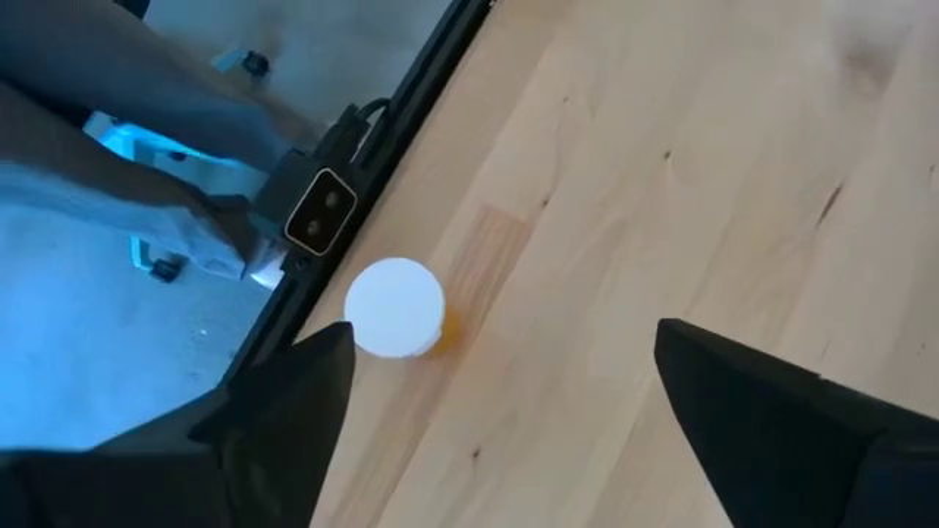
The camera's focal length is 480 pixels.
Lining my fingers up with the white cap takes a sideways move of forty-two millimetres left.
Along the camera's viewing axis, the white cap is two hundred ten millimetres out.
